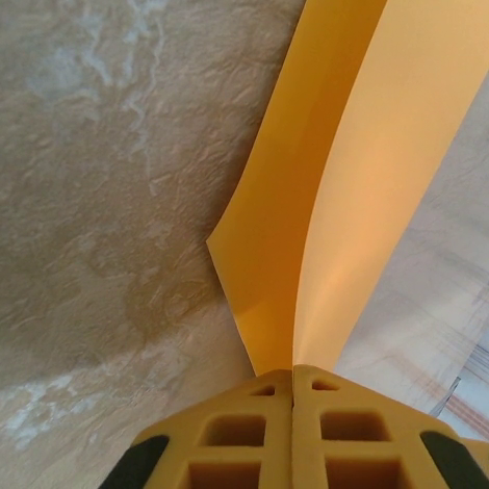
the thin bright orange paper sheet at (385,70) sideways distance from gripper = 24 mm right
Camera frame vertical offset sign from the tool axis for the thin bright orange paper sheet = Up
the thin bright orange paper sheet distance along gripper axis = 44 mm
